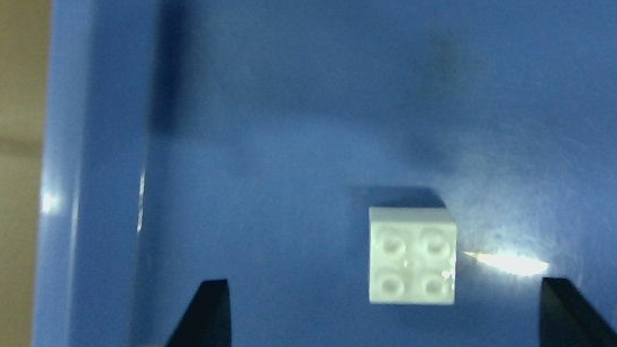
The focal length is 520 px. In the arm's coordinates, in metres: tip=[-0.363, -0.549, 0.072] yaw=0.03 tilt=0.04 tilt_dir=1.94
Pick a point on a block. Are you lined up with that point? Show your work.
Block: pixel (413, 240)
Going straight down, the gripper lands at: (379, 228)
Gap right in the image ≈ 0.013 m
Gap up in the image ≈ -0.005 m
Image right, in the arm's axes = (cos(yaw), sin(yaw)) = (cos(0.03), sin(0.03)) = (1.000, 0.030)
Image up, in the arm's axes = (-sin(yaw), cos(yaw)) = (-0.030, 1.000)
Move = gap right × image right + gap up × image up = 0.013 × (1.000, 0.030) + (-0.005) × (-0.030, 1.000) = (0.013, -0.005) m
Target = tip + move = (-0.363, -0.549) + (0.013, -0.005) = (-0.350, -0.554) m
Length of the move = √(0.013² + (-0.005)²) = 0.014 m
Lined up (within 0.02 m)? 0.014 < 0.02, so yes
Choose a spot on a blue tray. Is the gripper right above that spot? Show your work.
Blue tray: pixel (317, 27)
Going straight down, the gripper lands at: (379, 228)
Gap right in the image ≈ -0.026 m
Gap up in the image ≈ 0.085 m
Image right, in the arm's axes = (cos(yaw), sin(yaw)) = (cos(0.03), sin(0.03)) = (1.000, 0.030)
Image up, in the arm's axes = (-sin(yaw), cos(yaw)) = (-0.030, 1.000)
Move = gap right × image right + gap up × image up = -0.026 × (1.000, 0.030) + 0.085 × (-0.030, 1.000) = (-0.029, 0.084) m
Target = tip + move = (-0.363, -0.549) + (-0.029, 0.084) = (-0.392, -0.465) m
Length of the move = √((-0.029)² + 0.084²) = 0.089 m
Lined up (within 0.02 m)? 0.089 ≥ 0.02, so no
